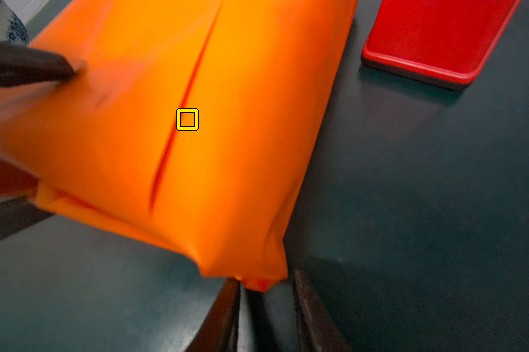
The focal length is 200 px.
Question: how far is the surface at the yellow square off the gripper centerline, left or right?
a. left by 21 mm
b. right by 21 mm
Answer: a.

